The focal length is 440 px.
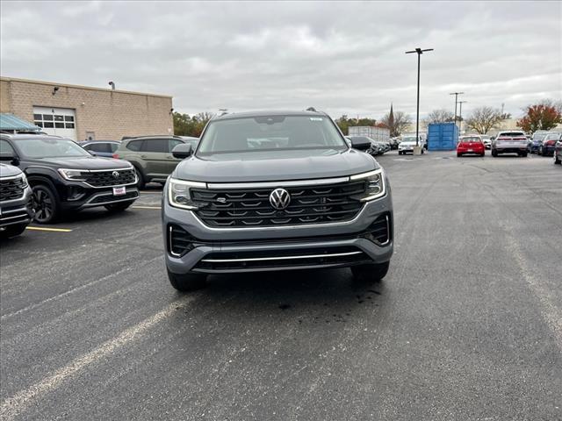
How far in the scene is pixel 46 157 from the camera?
29.2 feet

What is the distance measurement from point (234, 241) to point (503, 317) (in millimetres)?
2229

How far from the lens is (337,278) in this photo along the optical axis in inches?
179

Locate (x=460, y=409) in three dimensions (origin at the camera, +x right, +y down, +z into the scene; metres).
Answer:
(0.98, 1.08, 2.40)

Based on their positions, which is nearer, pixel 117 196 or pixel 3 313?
pixel 3 313

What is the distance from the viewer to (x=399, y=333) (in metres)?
3.30

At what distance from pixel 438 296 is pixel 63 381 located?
122 inches

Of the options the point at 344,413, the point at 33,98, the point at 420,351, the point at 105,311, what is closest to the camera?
the point at 344,413

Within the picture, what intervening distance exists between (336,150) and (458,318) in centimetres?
197

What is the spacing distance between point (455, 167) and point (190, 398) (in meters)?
20.8

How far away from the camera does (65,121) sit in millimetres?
36719

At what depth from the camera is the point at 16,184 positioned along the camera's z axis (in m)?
6.61

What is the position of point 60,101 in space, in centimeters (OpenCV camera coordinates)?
(-1799, -891, 3591)

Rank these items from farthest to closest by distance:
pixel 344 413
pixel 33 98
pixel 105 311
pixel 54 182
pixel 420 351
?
pixel 33 98 → pixel 54 182 → pixel 105 311 → pixel 420 351 → pixel 344 413

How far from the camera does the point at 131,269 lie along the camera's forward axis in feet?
16.9

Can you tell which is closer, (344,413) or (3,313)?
(344,413)

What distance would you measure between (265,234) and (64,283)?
2653mm

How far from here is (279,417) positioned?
2.38 meters

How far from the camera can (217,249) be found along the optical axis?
3438 millimetres

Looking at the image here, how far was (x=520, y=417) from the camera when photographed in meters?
2.32

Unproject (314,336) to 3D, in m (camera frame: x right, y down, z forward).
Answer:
(0.25, 0.94, 3.30)

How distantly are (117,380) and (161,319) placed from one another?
898 mm

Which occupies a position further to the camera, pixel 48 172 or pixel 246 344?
pixel 48 172
